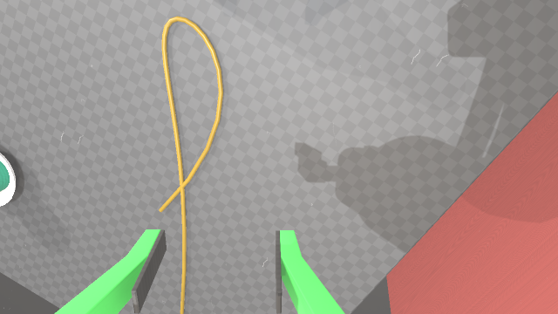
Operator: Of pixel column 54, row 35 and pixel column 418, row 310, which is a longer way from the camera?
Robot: Pixel column 418, row 310.
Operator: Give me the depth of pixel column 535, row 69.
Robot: 31.7 centimeters.
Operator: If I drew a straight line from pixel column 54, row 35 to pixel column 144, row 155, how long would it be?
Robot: 14.6 centimeters.
